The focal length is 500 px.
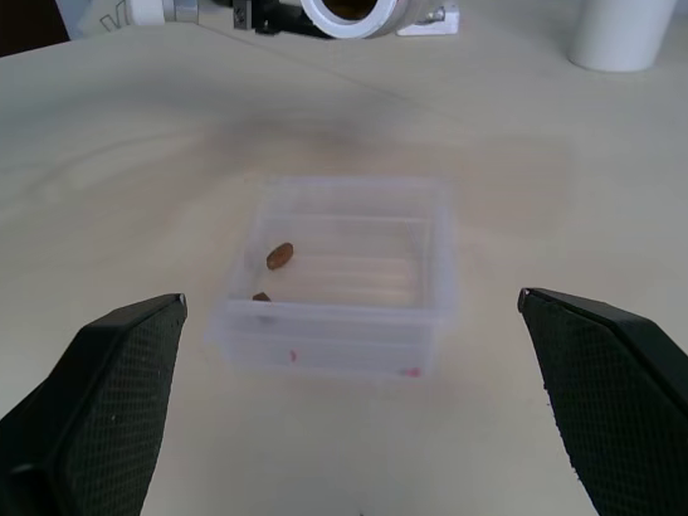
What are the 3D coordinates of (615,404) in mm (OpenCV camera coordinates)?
(39, 21, 73)

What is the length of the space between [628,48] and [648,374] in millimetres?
519

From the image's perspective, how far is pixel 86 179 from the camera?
37.3cm

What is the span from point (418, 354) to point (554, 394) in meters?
0.129

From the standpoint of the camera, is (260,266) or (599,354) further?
(260,266)

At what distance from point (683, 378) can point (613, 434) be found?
13mm

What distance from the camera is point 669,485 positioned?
0.063m

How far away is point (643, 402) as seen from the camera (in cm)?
6.8

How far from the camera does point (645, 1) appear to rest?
0.461 meters

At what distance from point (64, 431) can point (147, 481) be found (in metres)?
0.026

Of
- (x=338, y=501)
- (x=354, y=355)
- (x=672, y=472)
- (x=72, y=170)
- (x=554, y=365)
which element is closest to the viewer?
(x=672, y=472)

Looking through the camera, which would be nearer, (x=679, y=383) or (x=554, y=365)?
(x=679, y=383)

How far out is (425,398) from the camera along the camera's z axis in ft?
0.667

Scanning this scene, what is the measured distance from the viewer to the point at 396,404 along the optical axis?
203 mm

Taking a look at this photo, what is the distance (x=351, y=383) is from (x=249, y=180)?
7.67 inches

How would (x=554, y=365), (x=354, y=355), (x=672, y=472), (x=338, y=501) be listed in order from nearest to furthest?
1. (x=672, y=472)
2. (x=554, y=365)
3. (x=338, y=501)
4. (x=354, y=355)

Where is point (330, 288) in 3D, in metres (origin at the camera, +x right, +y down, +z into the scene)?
(-0.008, 0.016, 0.263)

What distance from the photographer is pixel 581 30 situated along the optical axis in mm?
507

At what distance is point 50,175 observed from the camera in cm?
37.9

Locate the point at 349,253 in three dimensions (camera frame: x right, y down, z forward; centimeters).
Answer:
(0.2, -0.3, 28.5)

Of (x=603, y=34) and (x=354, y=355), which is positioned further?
(x=603, y=34)

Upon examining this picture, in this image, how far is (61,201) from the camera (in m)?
0.349
